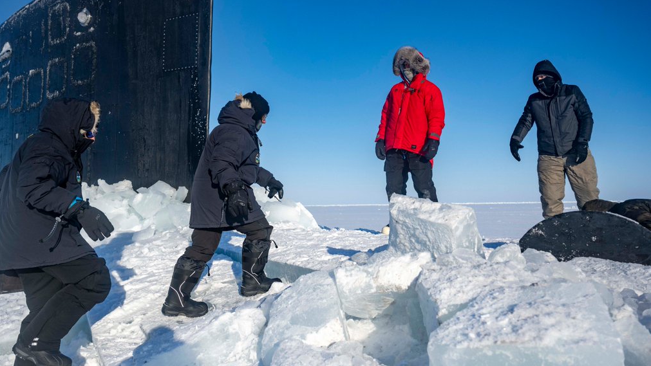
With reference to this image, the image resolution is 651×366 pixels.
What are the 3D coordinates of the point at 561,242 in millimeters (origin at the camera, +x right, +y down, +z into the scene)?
(1495, 375, 2652)

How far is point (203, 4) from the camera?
529 cm

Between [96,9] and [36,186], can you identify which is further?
[96,9]

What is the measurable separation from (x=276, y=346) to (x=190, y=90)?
14.0 ft

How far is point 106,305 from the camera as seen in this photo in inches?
110

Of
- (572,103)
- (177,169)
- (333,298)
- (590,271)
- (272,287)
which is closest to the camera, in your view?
(333,298)

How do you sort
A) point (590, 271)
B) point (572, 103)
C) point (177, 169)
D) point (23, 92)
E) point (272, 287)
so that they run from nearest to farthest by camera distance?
point (590, 271) < point (272, 287) < point (572, 103) < point (177, 169) < point (23, 92)

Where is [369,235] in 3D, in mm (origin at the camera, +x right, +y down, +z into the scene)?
(483, 574, 4645)

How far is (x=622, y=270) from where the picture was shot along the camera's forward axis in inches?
84.5

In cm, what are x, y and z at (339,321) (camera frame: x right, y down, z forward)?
(6, 59, 178)

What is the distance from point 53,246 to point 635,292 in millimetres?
2640

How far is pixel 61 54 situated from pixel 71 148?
17.1ft

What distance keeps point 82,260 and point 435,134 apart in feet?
10.5

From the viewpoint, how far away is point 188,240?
13.9 feet

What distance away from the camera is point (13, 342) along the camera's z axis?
2486 millimetres

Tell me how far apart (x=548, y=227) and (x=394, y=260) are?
1309 mm

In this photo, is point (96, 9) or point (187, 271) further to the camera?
point (96, 9)

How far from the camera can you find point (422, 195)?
169 inches

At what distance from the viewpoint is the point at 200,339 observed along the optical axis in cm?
193

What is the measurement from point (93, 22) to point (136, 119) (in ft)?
5.64

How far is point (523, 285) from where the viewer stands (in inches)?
63.4

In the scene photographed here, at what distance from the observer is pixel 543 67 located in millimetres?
3965

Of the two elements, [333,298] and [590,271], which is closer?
[333,298]
